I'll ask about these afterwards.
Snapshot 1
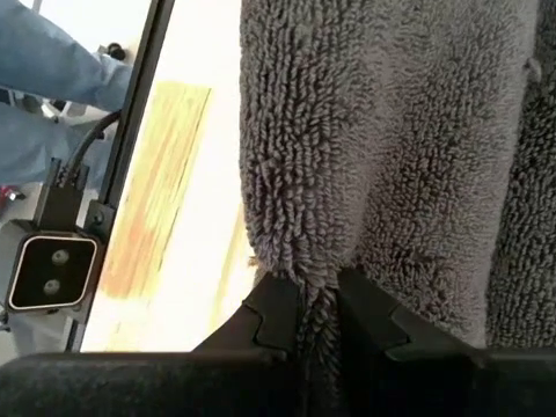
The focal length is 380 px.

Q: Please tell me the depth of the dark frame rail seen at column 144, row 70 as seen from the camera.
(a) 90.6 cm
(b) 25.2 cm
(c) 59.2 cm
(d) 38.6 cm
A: b
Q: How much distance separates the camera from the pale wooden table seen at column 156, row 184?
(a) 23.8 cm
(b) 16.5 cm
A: a
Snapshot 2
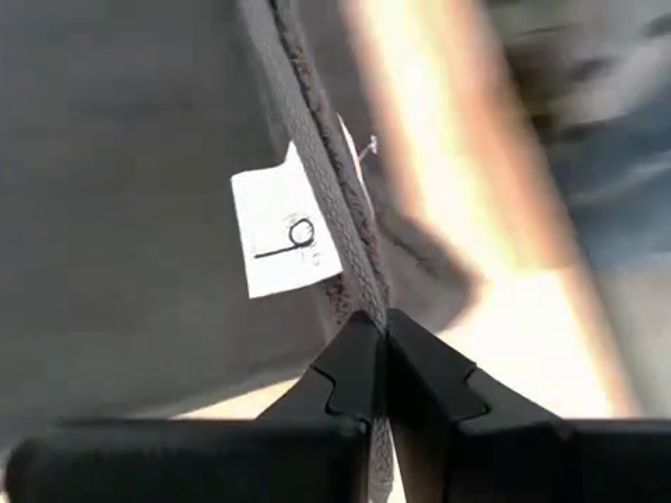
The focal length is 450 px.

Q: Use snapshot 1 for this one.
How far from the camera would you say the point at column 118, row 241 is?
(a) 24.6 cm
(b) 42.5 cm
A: a
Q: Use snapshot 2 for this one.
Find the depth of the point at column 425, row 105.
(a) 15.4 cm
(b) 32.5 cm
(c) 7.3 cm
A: b
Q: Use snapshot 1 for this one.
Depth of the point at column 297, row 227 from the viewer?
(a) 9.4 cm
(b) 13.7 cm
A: a
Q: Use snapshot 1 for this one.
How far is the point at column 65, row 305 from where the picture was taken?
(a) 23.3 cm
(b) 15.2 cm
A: a
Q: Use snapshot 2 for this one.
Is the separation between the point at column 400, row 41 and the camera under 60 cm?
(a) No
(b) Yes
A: b
